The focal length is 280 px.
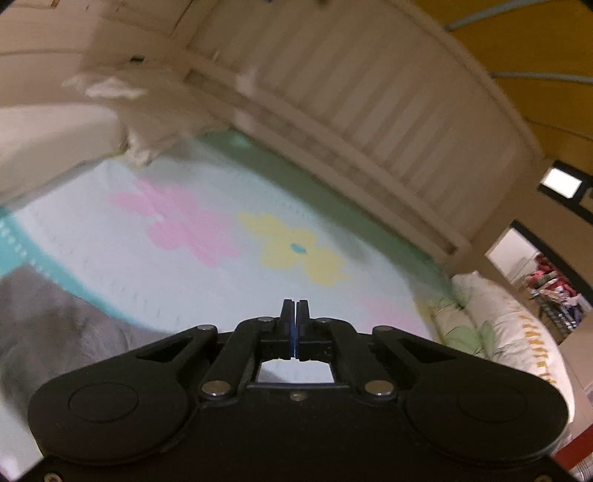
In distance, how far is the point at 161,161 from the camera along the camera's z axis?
644 millimetres

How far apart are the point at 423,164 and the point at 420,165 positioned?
0.020 m

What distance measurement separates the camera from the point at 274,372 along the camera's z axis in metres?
0.378

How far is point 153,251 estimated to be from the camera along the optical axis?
41.2cm

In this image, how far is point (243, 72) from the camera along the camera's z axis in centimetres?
102.9

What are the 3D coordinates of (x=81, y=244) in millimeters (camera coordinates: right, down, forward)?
(-320, 2, 317)

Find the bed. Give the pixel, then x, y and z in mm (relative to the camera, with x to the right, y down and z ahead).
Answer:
(185, 267), at (-188, 41, 435)

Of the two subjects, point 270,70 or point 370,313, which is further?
point 270,70

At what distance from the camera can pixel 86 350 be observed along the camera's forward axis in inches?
7.91

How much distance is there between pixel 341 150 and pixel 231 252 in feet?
2.754

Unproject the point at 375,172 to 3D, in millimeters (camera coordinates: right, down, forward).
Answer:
(371, -331, 1234)

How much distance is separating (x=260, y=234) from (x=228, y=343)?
60.1 centimetres

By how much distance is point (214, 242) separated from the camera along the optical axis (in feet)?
1.773

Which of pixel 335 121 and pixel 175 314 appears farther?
pixel 335 121

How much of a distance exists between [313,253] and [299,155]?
0.601 m

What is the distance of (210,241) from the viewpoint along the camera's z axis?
1.754ft

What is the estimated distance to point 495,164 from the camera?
1.124 metres

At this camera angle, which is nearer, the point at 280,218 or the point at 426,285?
the point at 280,218
